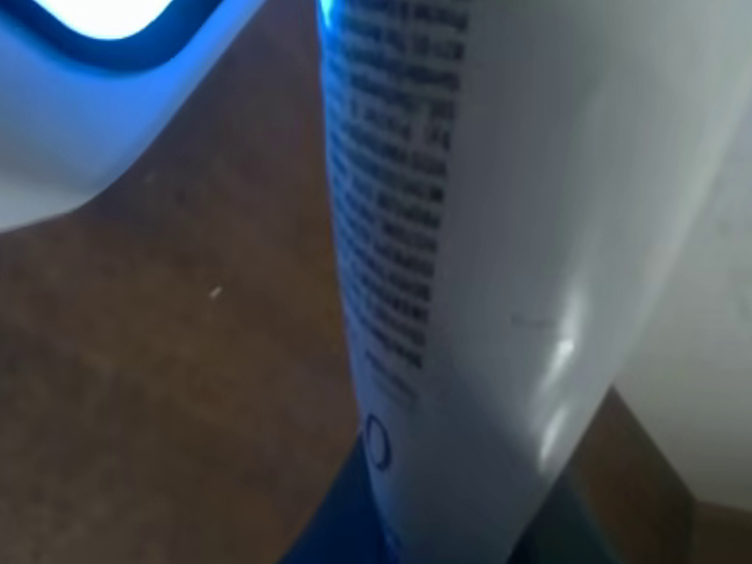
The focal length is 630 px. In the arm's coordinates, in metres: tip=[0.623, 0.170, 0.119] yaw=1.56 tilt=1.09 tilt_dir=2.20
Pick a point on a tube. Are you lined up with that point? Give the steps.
Tube: at (555, 4)
Going straight down, the gripper lands at: (57, 386)
Offset right in the image: about -0.038 m (measured parallel to the ground, though from here the point appears right of the landing spot)
Offset up in the image: about 0.047 m
Image right, in the arm's axes = (cos(yaw), sin(yaw)) = (cos(1.56), sin(1.56)) = (0.011, 1.000)
Image up, in the arm's axes = (-sin(yaw), cos(yaw)) = (-1.000, 0.011)
Move = offset right * image right + offset up * image up = -0.038 * (0.011, 1.000) + 0.047 * (-1.000, 0.011) = (-0.047, -0.037) m
Target = tip + move = (0.623, 0.170) + (-0.047, -0.037) = (0.576, 0.133) m
Length of the move = sqrt((-0.047)^2 + (-0.037)^2) = 0.060 m
Lined up (within 0.02 m)? 0.060 >= 0.02, so no
